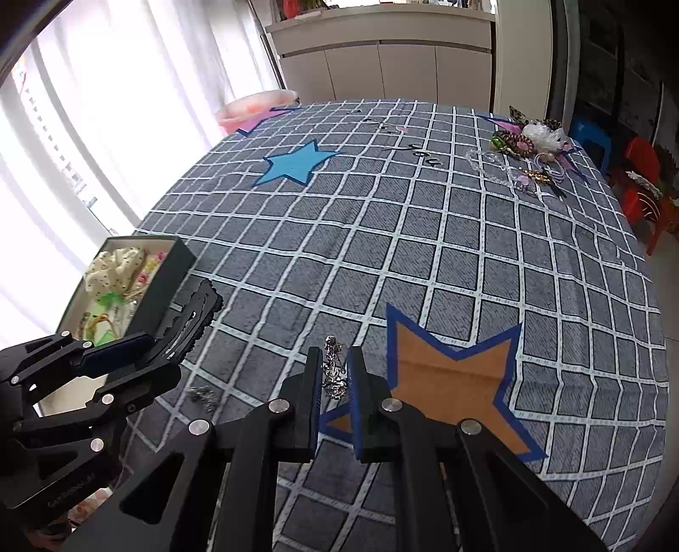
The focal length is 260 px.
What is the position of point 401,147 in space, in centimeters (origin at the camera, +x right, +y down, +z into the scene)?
(9.5, -19.5, 31.0)

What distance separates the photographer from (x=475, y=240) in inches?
8.11

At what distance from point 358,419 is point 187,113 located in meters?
1.06

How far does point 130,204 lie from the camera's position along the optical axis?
0.61m

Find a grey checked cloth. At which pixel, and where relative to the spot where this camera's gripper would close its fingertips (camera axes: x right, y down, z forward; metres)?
(425,263), offset (0.074, -0.058, 0.074)

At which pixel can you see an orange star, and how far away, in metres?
(458, 382), 0.148 metres

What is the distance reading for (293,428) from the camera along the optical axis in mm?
73

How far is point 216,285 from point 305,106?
19.53 inches

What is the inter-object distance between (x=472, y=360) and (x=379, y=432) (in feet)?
0.38

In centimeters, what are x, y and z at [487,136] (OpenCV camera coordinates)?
(24.5, -24.2, 30.6)

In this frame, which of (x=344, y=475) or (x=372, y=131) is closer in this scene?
(x=344, y=475)

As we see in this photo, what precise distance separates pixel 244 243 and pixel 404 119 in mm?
338

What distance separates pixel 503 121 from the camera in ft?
1.11

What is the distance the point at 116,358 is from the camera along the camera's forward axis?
119mm

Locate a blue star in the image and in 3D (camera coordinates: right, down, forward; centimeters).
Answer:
(299, 164), at (-4.4, -17.2, 32.5)

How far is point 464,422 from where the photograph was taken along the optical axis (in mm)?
68

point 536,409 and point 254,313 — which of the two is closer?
point 536,409

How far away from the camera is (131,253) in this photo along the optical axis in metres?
0.27

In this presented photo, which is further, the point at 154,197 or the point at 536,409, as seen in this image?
the point at 154,197

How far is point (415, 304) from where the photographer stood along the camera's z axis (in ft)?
0.61
